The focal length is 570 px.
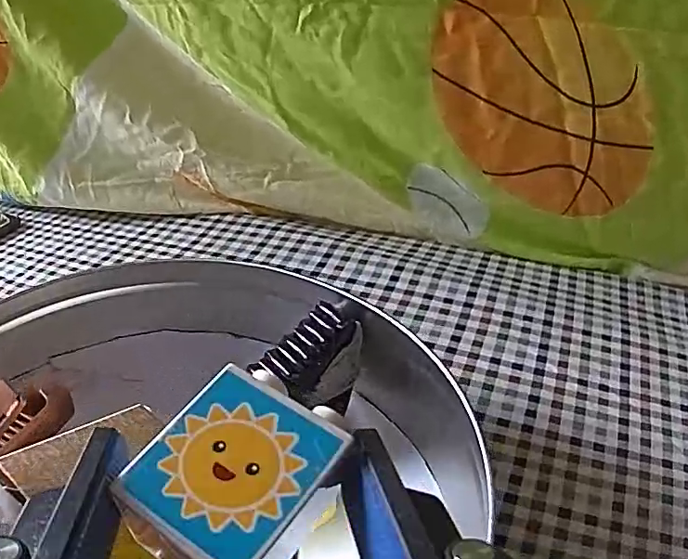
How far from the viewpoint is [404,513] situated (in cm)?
8.9

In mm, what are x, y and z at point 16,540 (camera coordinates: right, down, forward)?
(-48, 40, 69)

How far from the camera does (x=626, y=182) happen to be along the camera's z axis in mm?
357

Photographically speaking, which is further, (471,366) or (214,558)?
(471,366)

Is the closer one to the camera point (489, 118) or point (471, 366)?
point (471, 366)

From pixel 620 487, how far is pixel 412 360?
0.131 m

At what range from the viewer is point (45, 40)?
0.421m

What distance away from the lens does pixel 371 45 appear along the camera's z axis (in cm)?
35.8

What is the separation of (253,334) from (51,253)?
0.825ft

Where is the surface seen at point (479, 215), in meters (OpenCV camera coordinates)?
(0.103, -0.047, 0.421)

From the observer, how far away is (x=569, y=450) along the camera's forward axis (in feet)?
0.897

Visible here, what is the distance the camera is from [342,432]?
0.359 ft

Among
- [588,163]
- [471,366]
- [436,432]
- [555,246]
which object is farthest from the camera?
[555,246]

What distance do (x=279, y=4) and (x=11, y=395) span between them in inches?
12.35

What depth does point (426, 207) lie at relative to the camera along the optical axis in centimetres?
43.6

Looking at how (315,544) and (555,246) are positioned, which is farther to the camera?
(555,246)

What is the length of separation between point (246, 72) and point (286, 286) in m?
0.200

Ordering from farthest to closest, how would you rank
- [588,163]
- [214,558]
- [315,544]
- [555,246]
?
1. [555,246]
2. [588,163]
3. [315,544]
4. [214,558]

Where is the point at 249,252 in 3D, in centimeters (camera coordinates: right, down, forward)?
(-7.5, -2.2, 44.9)

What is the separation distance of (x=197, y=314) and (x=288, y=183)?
18.4 cm

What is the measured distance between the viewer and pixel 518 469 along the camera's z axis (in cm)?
26.4

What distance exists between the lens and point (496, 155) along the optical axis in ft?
1.245

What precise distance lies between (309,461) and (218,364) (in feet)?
0.708
